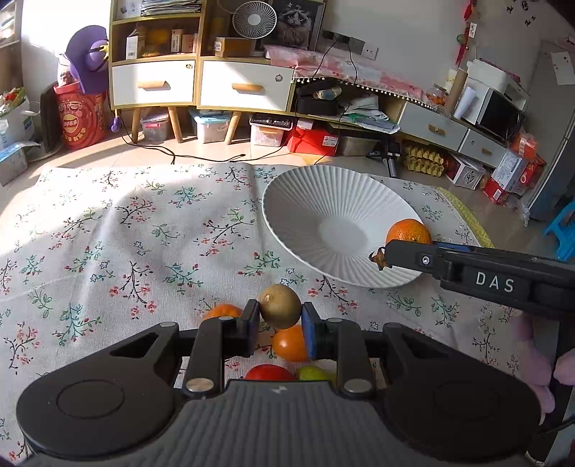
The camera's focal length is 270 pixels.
<question>Point column 215, row 48: less than 60 in from camera? Return a boolean.</question>
<answer>true</answer>
<question>What is the distance between the camera and point column 323, row 143? Give it in inches.</question>
<answer>Approximately 45.9 in.</answer>
<question>Report the depth value at point column 73, row 109. Give it in inches.</question>
<answer>Roughly 32.5 in from the viewpoint.</answer>
<question>What is the distance between the camera and point column 494, row 325? Give it in inches.</question>
<answer>I'd estimate 10.3 in.</answer>
